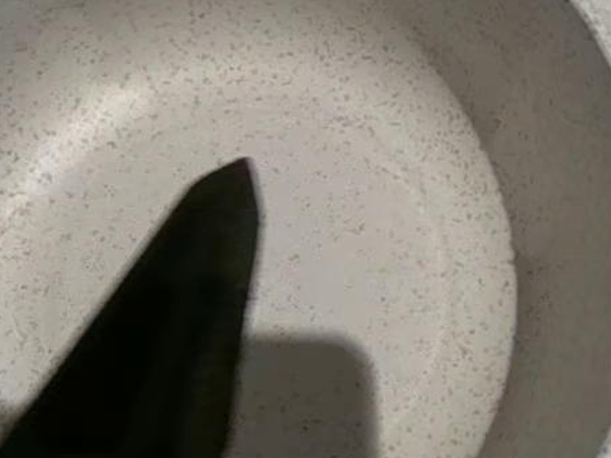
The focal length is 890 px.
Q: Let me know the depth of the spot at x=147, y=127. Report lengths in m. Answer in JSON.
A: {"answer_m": 0.171}
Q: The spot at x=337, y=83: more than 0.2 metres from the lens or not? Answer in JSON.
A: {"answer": false}
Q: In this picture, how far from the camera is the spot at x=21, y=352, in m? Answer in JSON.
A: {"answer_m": 0.161}
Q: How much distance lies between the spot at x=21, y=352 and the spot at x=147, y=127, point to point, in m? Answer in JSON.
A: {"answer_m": 0.045}
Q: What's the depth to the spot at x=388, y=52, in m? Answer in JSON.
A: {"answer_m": 0.164}
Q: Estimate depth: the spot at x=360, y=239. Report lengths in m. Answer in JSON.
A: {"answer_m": 0.163}
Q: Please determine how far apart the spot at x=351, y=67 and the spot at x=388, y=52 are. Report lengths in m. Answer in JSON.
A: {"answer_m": 0.009}
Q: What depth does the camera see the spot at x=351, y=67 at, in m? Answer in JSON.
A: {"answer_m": 0.170}
